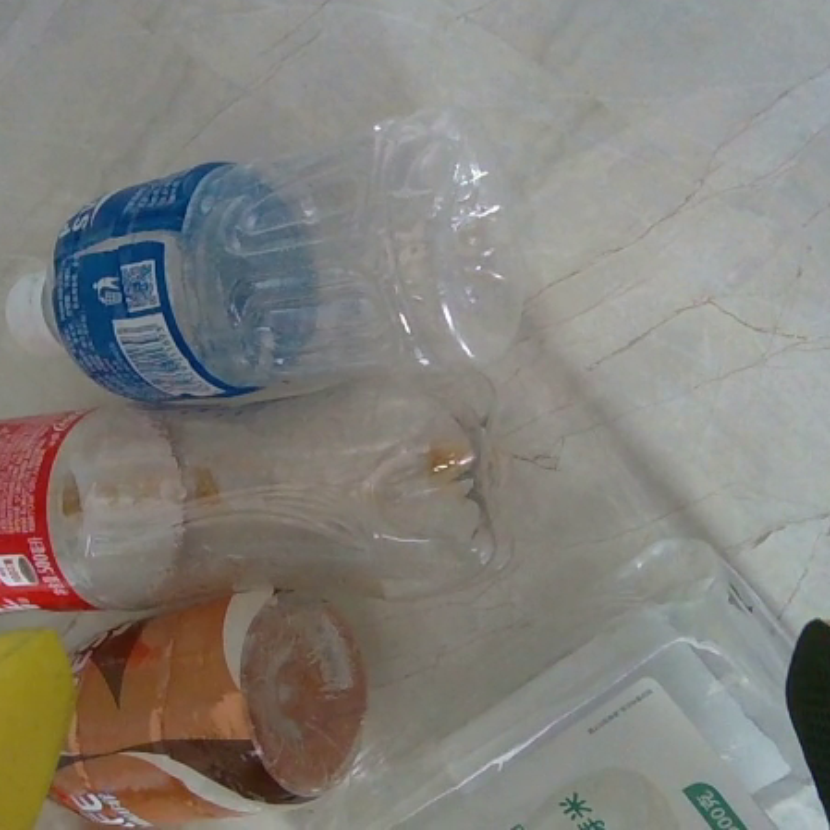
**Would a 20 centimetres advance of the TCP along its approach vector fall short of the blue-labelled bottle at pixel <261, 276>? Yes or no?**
no

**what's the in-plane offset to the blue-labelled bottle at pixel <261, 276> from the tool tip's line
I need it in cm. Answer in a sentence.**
You'd go 3.9 centimetres left and 2.1 centimetres up.

